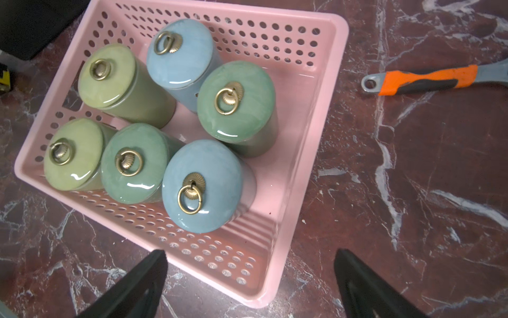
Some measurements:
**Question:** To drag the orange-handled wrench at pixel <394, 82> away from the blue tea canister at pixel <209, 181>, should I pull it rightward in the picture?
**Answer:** yes

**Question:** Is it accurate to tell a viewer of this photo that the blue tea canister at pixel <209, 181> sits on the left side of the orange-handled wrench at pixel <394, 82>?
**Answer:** yes

